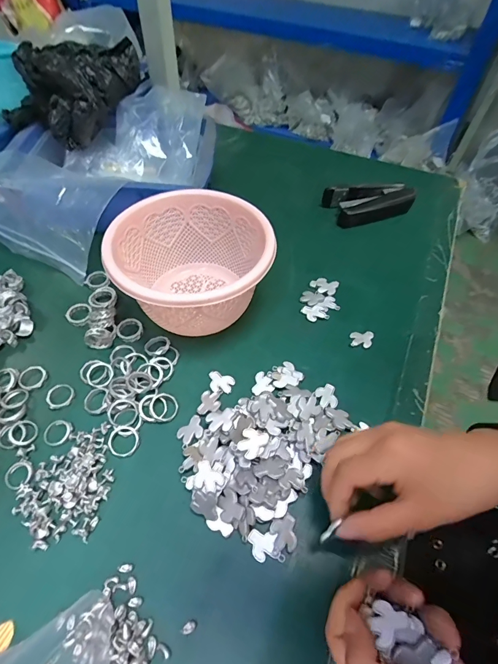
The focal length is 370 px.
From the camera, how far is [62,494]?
27.5 centimetres

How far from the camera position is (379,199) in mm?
490

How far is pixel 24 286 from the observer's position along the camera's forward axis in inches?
15.97

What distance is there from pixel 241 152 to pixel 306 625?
592 millimetres

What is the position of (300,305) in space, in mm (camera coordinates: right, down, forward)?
(56, -29, 399)

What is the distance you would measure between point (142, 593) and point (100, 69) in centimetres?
54.0

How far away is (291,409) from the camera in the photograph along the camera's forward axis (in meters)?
0.314

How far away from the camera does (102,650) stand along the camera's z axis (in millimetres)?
226

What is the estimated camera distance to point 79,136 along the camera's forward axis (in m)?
0.462

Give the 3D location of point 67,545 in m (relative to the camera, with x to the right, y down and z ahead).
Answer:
(-0.129, 0.151, 0.262)

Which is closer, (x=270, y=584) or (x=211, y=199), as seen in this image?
(x=270, y=584)

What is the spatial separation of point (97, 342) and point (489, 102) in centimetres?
216.5

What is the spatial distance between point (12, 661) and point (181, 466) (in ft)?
0.482

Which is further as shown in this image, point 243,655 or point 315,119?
point 315,119

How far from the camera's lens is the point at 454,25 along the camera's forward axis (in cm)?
201.7

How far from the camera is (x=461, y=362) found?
4.086 ft

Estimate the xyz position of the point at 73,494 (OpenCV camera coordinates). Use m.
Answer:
(-0.130, 0.120, 0.275)

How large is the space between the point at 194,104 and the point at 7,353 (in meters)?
0.378

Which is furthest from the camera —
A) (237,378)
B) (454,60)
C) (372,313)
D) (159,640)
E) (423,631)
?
(454,60)

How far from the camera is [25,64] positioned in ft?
1.417

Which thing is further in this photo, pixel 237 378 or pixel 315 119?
pixel 315 119

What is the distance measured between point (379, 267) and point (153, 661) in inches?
16.41

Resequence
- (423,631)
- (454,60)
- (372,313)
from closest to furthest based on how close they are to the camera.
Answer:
(423,631), (372,313), (454,60)
